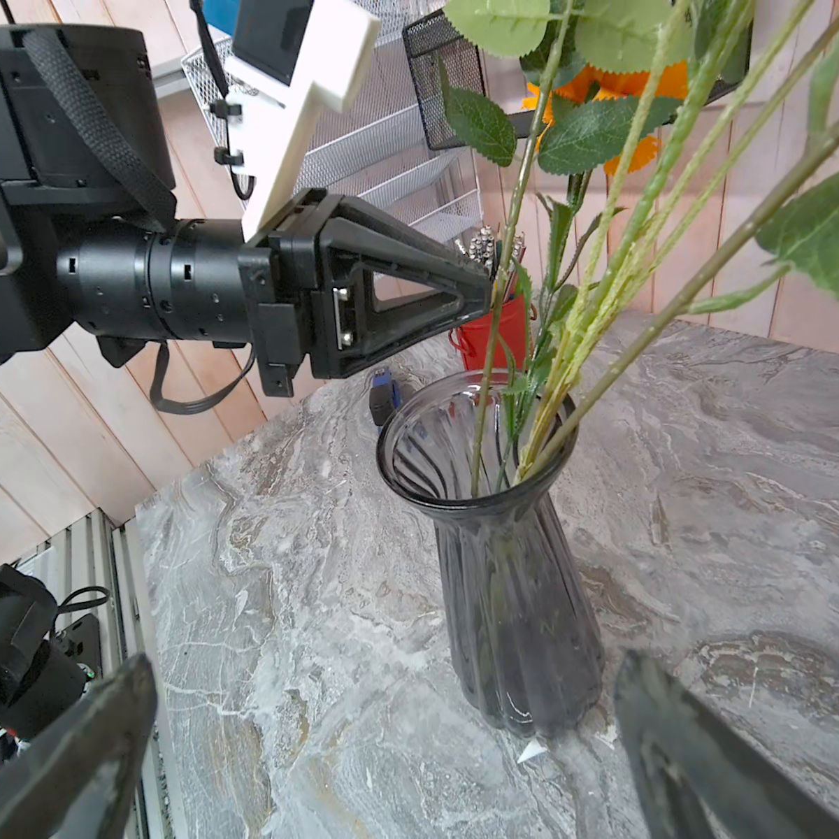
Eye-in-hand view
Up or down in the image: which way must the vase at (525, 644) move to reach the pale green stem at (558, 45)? Up.
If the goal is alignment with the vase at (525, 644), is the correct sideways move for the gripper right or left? Right.
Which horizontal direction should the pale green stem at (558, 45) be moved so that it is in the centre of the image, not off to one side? Left.
